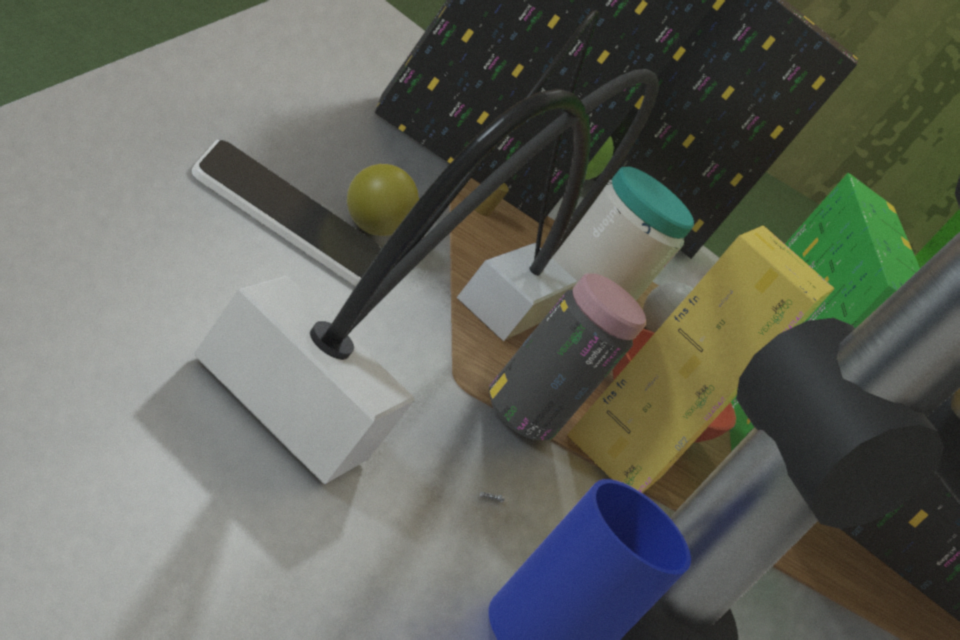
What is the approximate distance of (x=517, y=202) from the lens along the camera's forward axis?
4.476 feet

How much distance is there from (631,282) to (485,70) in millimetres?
257

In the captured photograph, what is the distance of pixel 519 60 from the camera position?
4.269 ft

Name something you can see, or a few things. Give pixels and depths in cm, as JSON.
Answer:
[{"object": "phone", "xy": [286, 210], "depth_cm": 105.0}, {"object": "mug", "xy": [593, 570], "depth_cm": 77.6}]

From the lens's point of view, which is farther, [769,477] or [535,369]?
[535,369]

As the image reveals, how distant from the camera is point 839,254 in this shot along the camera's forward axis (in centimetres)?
128.9

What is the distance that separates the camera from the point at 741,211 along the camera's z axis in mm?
4738

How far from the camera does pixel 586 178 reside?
153.4cm

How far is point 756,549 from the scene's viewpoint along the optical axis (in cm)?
85.1

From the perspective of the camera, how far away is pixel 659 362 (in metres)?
1.02

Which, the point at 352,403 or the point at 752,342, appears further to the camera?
the point at 752,342

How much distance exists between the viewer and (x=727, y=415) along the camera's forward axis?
117.9cm

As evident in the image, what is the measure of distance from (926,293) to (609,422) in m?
0.30

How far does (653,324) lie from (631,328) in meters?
0.33

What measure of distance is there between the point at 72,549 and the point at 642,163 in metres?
1.02

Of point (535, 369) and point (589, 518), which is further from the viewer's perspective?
point (535, 369)

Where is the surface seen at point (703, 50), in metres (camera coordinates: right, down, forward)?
(0.239, -0.289, 1.519)

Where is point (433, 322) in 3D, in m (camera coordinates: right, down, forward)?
(-0.035, 0.002, 1.075)
